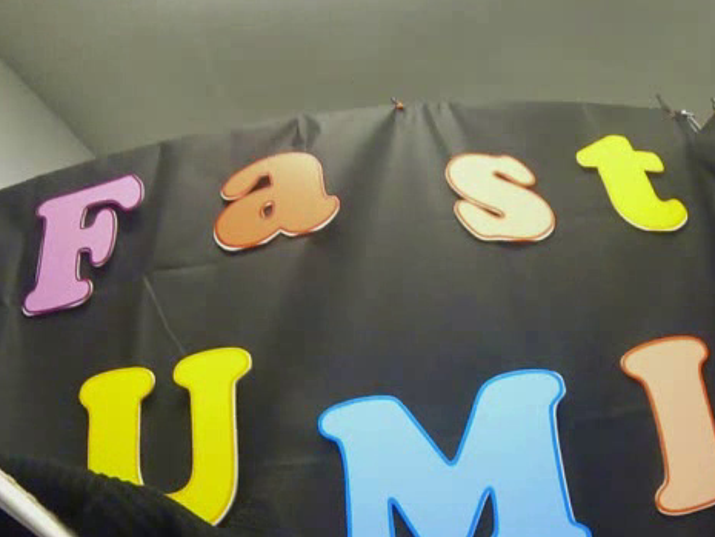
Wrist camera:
How far into the scene is the point at column 325, row 53, counting from the camera, in metres?

2.25m

From the camera's point of view, is the point at column 125, row 96 or the point at column 73, row 59 farther away?

the point at column 125, row 96

Distance from camera to the point at column 368, row 25: does it exceed 0.9m?

yes

Depth estimate for the point at column 191, row 37, please. Give it in metres.

2.02m

What's the distance from my viewpoint to the point at column 106, row 26, in metres?

1.84m

Q: distance between the point at column 125, row 96 and the point at column 106, row 26, in metres?

0.53m

How far back from the lens is the point at column 655, row 216, in metres?

0.80m

